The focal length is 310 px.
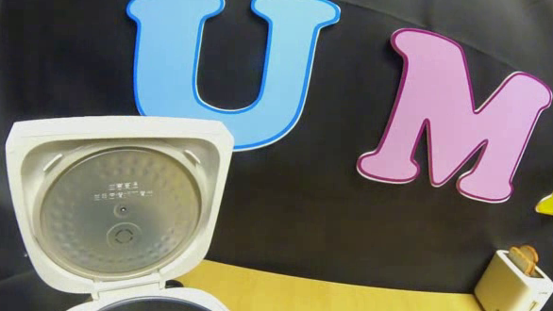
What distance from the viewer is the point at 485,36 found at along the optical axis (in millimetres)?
381

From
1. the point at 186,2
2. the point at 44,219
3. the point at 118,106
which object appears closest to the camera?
the point at 44,219

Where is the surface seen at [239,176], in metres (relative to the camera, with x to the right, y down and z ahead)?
(-0.065, 0.041, 0.521)

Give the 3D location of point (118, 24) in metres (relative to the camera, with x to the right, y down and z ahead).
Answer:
(-0.252, -0.260, 0.411)

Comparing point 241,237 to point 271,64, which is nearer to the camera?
point 271,64

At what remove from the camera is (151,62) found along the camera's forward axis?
0.437 meters

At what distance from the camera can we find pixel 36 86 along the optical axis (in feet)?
1.479

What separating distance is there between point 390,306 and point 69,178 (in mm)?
674

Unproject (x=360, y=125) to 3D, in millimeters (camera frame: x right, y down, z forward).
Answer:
(132, -57, 467)

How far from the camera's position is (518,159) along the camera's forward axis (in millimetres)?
450

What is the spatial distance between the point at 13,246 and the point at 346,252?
0.776 meters

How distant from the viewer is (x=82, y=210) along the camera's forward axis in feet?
0.841

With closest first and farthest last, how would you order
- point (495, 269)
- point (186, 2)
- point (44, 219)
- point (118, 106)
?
point (44, 219) < point (186, 2) < point (118, 106) < point (495, 269)

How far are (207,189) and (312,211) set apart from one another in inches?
10.26

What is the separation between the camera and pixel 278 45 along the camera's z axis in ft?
1.388

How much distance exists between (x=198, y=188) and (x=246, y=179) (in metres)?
0.193

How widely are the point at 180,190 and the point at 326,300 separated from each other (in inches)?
18.20

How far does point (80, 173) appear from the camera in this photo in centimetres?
24.2

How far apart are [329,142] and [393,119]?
112 millimetres

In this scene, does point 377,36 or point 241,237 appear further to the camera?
point 241,237

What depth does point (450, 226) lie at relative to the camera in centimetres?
53.5

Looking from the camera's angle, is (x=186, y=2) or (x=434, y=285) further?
(x=434, y=285)

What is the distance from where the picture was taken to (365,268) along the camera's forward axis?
0.606m
